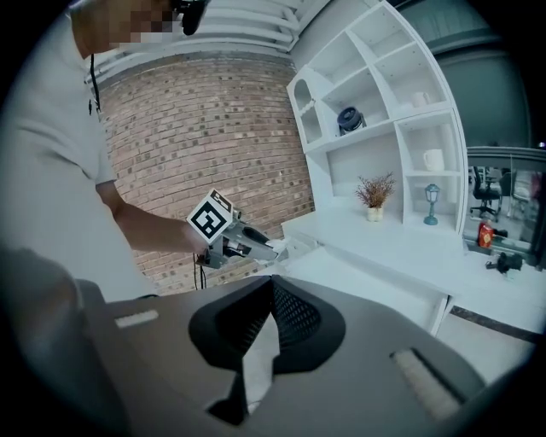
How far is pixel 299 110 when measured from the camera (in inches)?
34.62

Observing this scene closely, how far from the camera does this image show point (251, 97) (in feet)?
2.92

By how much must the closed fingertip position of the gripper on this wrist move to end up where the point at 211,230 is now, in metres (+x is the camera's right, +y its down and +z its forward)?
(-0.104, -0.024, 0.109)

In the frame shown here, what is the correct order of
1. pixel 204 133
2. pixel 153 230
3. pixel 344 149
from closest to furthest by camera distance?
pixel 153 230, pixel 204 133, pixel 344 149

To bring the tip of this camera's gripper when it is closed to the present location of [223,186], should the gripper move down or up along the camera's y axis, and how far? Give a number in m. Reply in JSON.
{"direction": "up", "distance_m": 0.264}

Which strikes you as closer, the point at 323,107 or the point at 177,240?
the point at 177,240

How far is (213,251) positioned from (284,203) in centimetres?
95.7

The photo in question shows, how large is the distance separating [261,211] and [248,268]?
0.52 meters

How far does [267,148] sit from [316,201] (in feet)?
2.07

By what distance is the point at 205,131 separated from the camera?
2.627 ft

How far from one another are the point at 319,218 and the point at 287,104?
113.5 cm

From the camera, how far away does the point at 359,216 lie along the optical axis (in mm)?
761

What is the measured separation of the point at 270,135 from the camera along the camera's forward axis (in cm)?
100.6

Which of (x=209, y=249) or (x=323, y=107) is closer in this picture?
(x=209, y=249)

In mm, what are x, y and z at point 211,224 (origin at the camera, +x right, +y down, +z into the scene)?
(-110, 18, 214)

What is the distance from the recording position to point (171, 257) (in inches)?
31.81

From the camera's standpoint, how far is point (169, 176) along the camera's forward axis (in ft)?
2.45

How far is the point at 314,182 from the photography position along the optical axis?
1.07 metres

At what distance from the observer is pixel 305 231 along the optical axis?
2.491 ft

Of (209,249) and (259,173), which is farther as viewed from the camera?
(259,173)

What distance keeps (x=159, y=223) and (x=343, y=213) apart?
3.314 feet

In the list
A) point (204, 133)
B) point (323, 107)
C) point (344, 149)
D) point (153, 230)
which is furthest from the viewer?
point (344, 149)

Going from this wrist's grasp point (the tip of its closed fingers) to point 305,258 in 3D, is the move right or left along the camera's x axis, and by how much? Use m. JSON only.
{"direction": "right", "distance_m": 0.166}

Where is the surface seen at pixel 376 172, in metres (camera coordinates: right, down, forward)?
(0.742, -0.299, 0.750)

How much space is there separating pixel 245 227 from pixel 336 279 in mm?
466

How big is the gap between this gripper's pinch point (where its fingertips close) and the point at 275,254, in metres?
0.17

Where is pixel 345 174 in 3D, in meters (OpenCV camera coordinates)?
(0.627, -0.349, 1.007)
